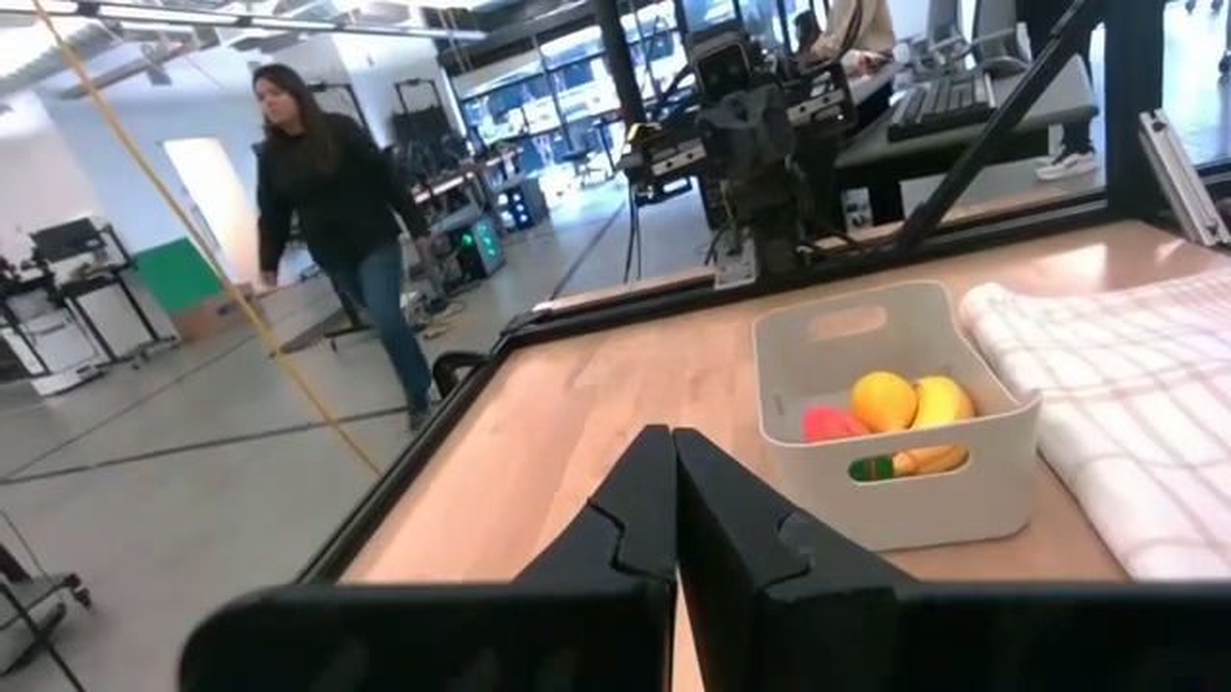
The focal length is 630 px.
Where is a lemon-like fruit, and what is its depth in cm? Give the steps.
Location: (883, 400)
Edges: (851, 401), (918, 401)
Span in the image = 918 - 851 = 67 px
True span ≈ 4.2 cm
Distance from the camera = focal length × true span / span in the image = 630 × 4.2 / 67 = 39.5 cm
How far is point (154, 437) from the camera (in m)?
3.877
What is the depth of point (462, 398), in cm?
69.5
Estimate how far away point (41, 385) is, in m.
4.955
